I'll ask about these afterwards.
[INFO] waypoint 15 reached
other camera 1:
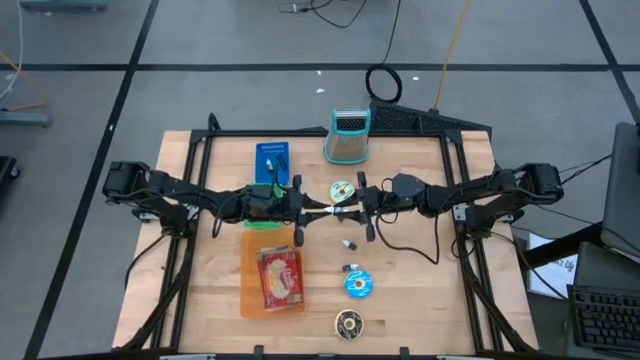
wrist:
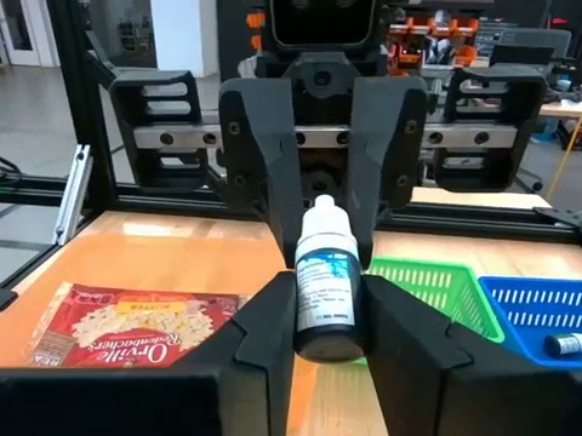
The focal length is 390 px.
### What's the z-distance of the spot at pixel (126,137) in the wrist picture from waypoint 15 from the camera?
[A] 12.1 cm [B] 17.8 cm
[B] 17.8 cm

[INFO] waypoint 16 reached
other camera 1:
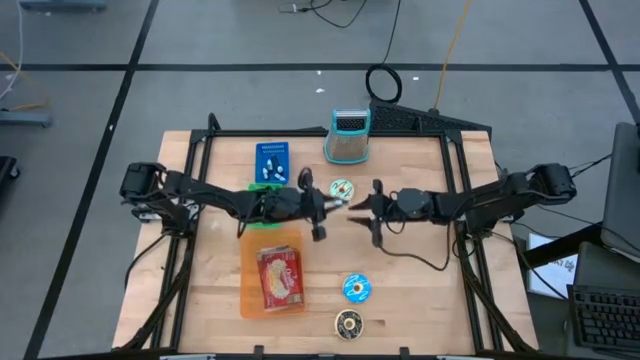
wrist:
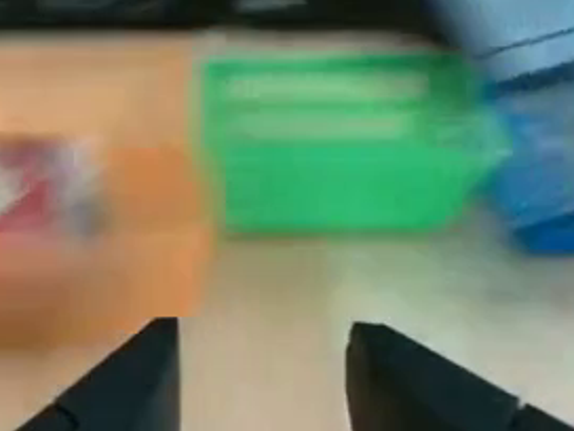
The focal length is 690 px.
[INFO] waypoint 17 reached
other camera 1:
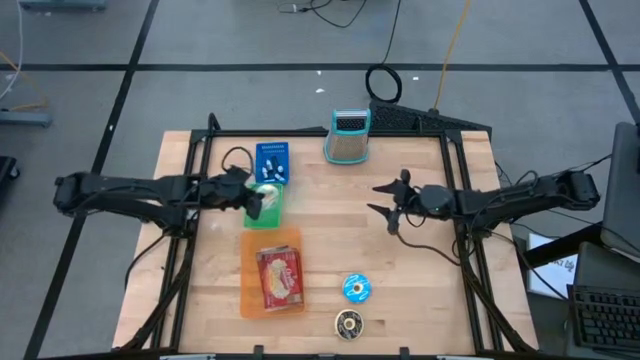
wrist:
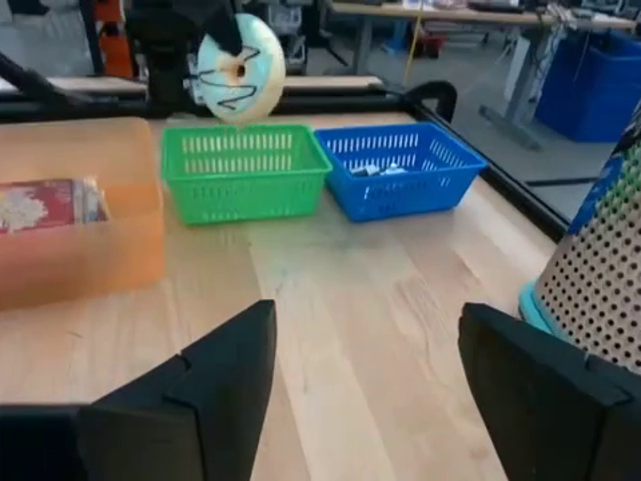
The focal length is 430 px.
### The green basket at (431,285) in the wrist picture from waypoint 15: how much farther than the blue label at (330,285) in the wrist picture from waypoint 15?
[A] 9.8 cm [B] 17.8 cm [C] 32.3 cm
[C] 32.3 cm

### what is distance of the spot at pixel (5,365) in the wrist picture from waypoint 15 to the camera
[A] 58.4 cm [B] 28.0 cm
[B] 28.0 cm

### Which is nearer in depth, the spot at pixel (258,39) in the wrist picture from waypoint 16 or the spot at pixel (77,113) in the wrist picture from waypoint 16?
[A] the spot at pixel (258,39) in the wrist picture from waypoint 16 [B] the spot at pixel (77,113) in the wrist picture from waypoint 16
[B] the spot at pixel (77,113) in the wrist picture from waypoint 16

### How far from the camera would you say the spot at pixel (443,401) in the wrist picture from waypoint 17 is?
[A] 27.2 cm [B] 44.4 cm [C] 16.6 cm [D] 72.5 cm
[A] 27.2 cm

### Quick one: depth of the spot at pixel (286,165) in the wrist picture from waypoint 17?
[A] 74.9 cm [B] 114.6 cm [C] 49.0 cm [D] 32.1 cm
[C] 49.0 cm

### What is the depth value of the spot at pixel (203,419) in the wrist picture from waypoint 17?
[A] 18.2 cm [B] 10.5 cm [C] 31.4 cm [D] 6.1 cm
[D] 6.1 cm

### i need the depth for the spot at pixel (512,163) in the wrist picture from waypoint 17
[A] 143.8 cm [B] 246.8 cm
[B] 246.8 cm

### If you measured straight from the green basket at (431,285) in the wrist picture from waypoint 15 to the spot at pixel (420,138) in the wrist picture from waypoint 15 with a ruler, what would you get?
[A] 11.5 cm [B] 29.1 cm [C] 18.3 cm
[B] 29.1 cm

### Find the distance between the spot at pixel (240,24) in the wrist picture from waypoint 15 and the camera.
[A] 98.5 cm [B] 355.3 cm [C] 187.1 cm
[B] 355.3 cm

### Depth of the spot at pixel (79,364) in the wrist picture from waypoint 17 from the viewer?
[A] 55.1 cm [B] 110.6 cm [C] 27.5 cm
[C] 27.5 cm

